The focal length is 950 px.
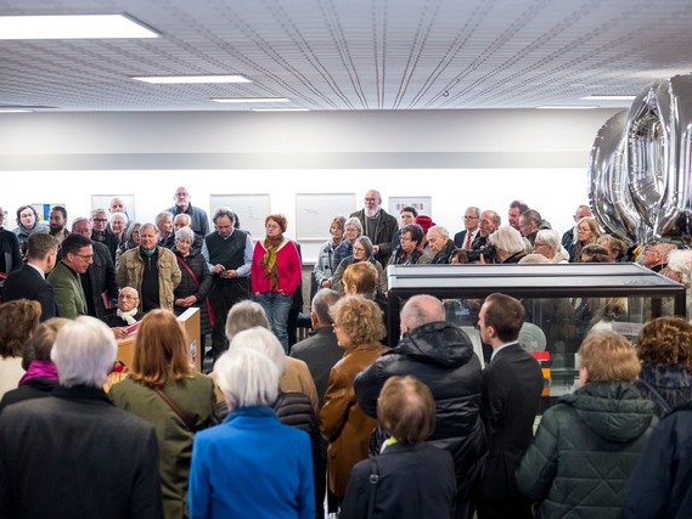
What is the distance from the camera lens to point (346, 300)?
4.70 m

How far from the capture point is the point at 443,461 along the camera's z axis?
11.5ft

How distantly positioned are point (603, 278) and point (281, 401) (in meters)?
2.22

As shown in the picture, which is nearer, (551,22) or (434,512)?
(434,512)

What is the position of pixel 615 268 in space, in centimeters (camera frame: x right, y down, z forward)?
(169, 5, 591)

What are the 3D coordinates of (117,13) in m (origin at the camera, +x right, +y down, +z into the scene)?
(-1.05, -1.13, 4.36)

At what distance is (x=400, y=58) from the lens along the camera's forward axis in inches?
249

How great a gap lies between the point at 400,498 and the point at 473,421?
734 mm

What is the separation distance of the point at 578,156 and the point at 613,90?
14.2ft

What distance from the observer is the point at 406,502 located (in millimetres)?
3416

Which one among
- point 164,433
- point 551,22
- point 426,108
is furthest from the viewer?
point 426,108

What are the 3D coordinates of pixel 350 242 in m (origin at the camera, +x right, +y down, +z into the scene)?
(0.05, -0.18, 9.85)

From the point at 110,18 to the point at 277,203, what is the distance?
30.0 ft

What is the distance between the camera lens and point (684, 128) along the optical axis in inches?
172

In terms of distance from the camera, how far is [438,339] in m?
4.08

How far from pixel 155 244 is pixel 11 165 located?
548cm

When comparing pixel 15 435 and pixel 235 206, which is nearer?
pixel 15 435

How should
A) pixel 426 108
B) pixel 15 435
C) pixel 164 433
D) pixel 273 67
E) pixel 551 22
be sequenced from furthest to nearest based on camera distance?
pixel 426 108 → pixel 273 67 → pixel 551 22 → pixel 164 433 → pixel 15 435

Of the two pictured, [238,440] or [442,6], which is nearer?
[238,440]

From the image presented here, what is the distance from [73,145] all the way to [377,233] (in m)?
5.19

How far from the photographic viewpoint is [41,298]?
612cm

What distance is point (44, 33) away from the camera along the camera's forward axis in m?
4.95

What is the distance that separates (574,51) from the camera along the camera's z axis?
5948 millimetres
